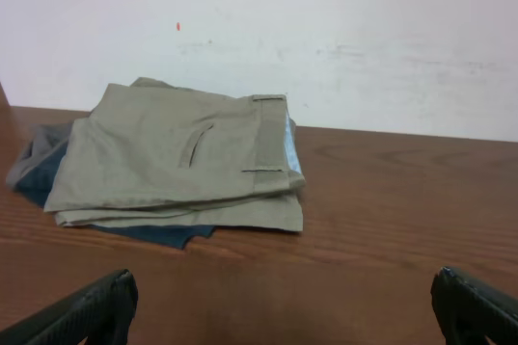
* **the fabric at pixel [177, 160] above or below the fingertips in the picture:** above
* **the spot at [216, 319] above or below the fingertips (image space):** below
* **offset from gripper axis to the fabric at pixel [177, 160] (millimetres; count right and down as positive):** -119, 67
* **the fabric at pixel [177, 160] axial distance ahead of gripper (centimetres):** 25
